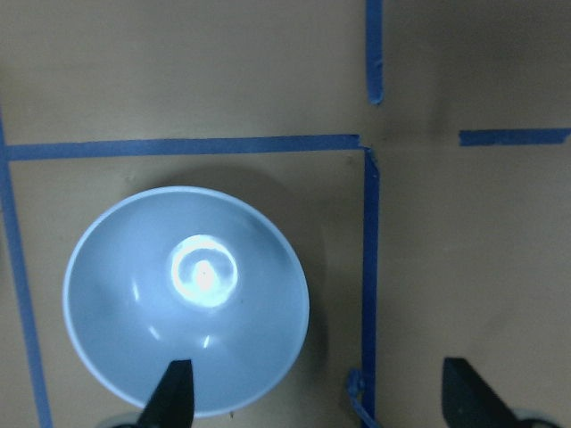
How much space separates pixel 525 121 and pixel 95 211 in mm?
282

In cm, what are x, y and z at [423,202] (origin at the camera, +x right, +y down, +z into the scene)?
(8.8, -0.7, 27.0)

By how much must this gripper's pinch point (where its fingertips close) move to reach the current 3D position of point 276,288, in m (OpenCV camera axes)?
(-0.020, -0.011, 0.102)

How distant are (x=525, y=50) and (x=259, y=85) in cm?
16.3

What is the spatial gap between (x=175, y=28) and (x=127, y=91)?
4.8cm

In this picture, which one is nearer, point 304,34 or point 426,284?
point 304,34

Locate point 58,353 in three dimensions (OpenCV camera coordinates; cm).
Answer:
(-16.5, 10.0, 29.4)

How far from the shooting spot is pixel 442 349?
0.965 ft

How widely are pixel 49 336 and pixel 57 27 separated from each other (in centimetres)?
20.6

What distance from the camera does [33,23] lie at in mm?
244

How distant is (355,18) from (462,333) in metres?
0.22

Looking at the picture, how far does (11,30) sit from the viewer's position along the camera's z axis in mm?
245

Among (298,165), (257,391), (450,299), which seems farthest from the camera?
(450,299)

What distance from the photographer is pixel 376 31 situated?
0.25 m

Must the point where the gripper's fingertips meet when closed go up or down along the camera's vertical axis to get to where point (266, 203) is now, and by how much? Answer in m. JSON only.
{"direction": "up", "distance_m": 0.065}

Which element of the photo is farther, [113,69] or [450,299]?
[450,299]

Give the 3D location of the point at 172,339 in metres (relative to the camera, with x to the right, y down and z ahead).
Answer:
(-0.078, 0.085, 0.277)

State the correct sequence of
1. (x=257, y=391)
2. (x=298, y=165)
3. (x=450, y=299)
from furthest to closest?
(x=450, y=299) > (x=298, y=165) > (x=257, y=391)

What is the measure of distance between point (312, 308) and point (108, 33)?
8.56 inches

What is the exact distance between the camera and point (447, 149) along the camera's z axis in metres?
0.26

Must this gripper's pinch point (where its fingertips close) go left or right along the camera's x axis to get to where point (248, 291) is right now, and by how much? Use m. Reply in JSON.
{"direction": "left", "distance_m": 0.039}

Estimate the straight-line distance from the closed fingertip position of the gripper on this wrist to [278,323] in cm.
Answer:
10.1

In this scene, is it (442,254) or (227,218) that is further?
(442,254)

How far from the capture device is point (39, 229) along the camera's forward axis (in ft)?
0.90

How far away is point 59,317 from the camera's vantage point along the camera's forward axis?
28.8cm

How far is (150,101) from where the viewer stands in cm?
25.5

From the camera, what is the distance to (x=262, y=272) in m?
0.27
